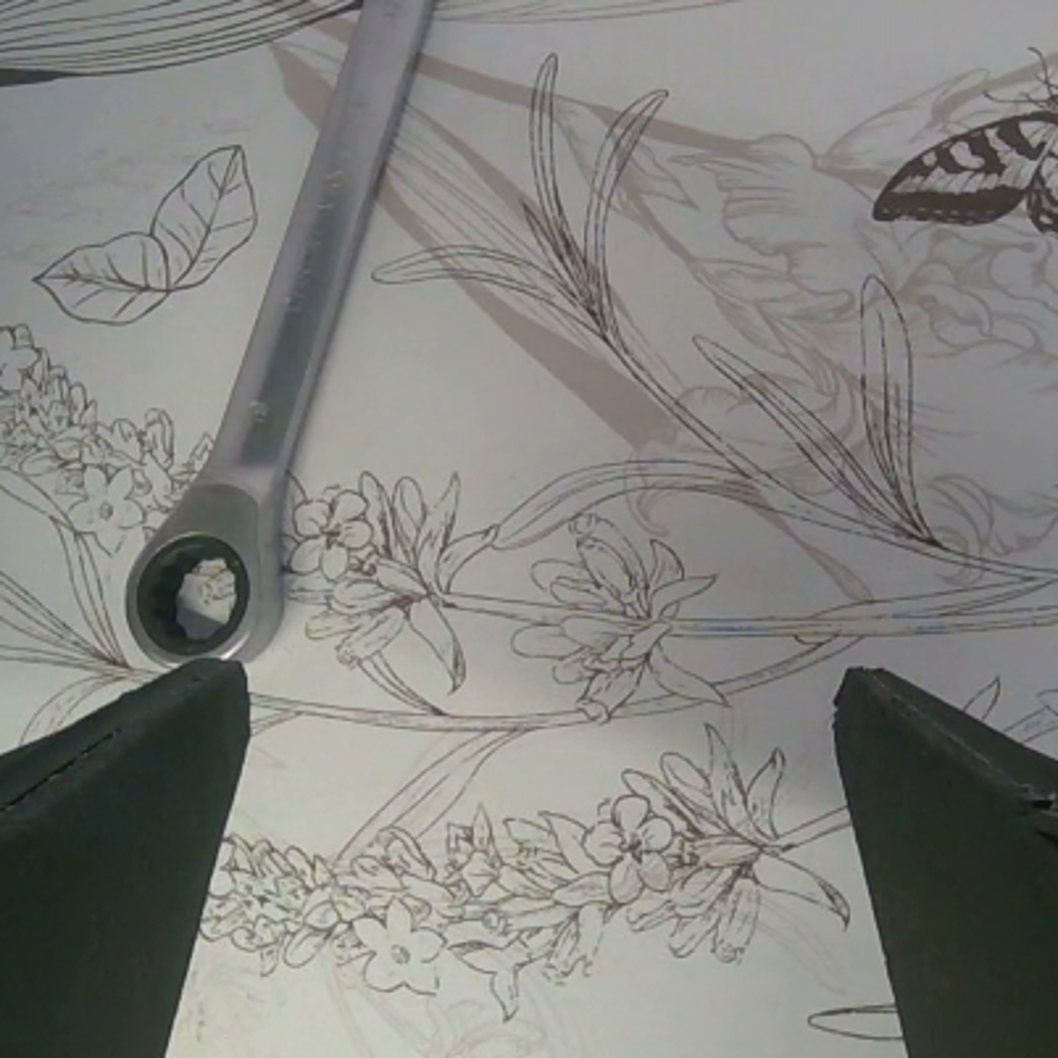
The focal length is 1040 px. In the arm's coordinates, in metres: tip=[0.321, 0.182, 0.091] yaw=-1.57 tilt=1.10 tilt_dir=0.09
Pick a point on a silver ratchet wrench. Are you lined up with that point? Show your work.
Silver ratchet wrench: at (217, 543)
Where the gripper would land if it went straight down: (596, 725)
Offset right in the picture ≈ -0.087 m
Offset up in the picture ≈ 0.042 m
Picture right, in the arm's axes = (cos(yaw), sin(yaw)) = (cos(-1.57), sin(-1.57)) = (0.001, -1.000)
Picture up, in the arm's axes = (-sin(yaw), cos(yaw)) = (1.000, 0.001)
Move = offset right × picture right + offset up × picture up = -0.087 × (0.001, -1.000) + 0.042 × (1.000, 0.001) = (0.042, 0.087) m
New position = tip + move = (0.321, 0.182) + (0.042, 0.087) = (0.363, 0.269) m
Distance to move = √(0.042² + 0.087²) = 0.097 m
Lined up (within 0.02 m)? 0.097 ≥ 0.02, so no
